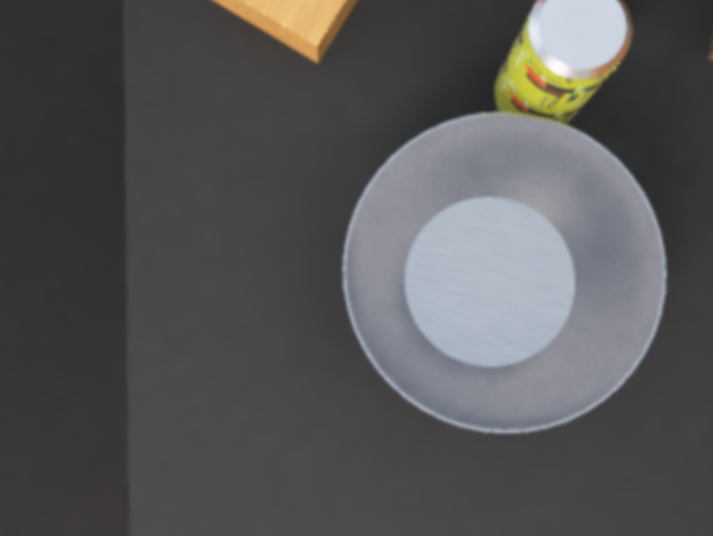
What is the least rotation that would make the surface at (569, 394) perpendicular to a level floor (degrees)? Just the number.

29

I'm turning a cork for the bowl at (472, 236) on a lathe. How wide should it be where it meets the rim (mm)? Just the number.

179

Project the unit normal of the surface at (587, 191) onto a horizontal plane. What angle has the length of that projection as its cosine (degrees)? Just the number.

34

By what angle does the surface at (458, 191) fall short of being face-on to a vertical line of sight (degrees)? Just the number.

48

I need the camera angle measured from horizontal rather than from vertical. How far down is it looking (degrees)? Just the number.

84

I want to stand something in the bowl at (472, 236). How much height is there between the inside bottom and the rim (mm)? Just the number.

61

